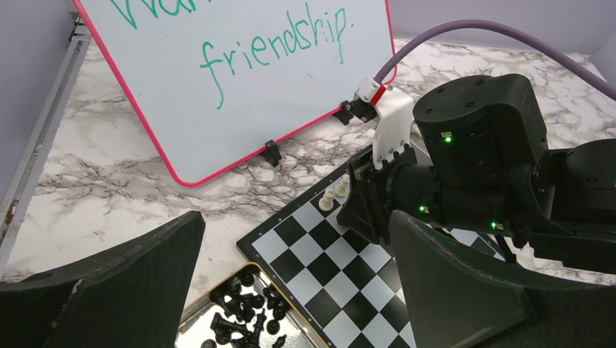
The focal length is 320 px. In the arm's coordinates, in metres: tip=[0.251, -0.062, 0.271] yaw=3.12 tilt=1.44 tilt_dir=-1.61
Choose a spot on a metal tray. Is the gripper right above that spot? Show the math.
Metal tray: pixel (195, 331)
Going straight down, the gripper lands at: (268, 310)
Error right in the image ≈ -0.077 m
Error up in the image ≈ -0.023 m
Image right, in the arm's axes = (cos(yaw), sin(yaw)) = (cos(3.12), sin(3.12)) = (-1.000, 0.022)
Image up, in the arm's axes = (-sin(yaw), cos(yaw)) = (-0.022, -1.000)
Move = error right * image right + error up * image up = -0.077 * (-1.000, 0.022) + (-0.023) * (-0.022, -1.000) = (0.078, 0.021) m
Target = tip + move = (0.251, -0.062) + (0.078, 0.021) = (0.329, -0.041) m
Distance to move = sqrt(0.078^2 + 0.021^2) = 0.081 m
Lined up (within 0.02 m)? 0.081 >= 0.02, so no
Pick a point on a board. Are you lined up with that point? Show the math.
Board: pixel (236, 72)
Going straight down, the gripper lands at: (268, 310)
Error right in the image ≈ -0.064 m
Error up in the image ≈ 0.266 m
Image right, in the arm's axes = (cos(yaw), sin(yaw)) = (cos(3.12), sin(3.12)) = (-1.000, 0.022)
Image up, in the arm's axes = (-sin(yaw), cos(yaw)) = (-0.022, -1.000)
Move = error right * image right + error up * image up = -0.064 * (-1.000, 0.022) + 0.266 * (-0.022, -1.000) = (0.058, -0.267) m
Target = tip + move = (0.251, -0.062) + (0.058, -0.267) = (0.309, -0.329) m
Distance to move = sqrt(0.058^2 + (-0.267)^2) = 0.273 m
Lined up (within 0.02 m)? 0.273 >= 0.02, so no
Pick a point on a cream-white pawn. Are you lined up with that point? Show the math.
Cream-white pawn: pixel (326, 202)
Going straight down, the gripper lands at: (268, 310)
Error right in the image ≈ 0.067 m
Error up in the image ≈ 0.133 m
Image right, in the arm's axes = (cos(yaw), sin(yaw)) = (cos(3.12), sin(3.12)) = (-1.000, 0.022)
Image up, in the arm's axes = (-sin(yaw), cos(yaw)) = (-0.022, -1.000)
Move = error right * image right + error up * image up = 0.067 * (-1.000, 0.022) + 0.133 * (-0.022, -1.000) = (-0.070, -0.132) m
Target = tip + move = (0.251, -0.062) + (-0.070, -0.132) = (0.181, -0.194) m
Distance to move = sqrt((-0.070)^2 + (-0.132)^2) = 0.149 m
Lined up (within 0.02 m)? 0.149 >= 0.02, so no
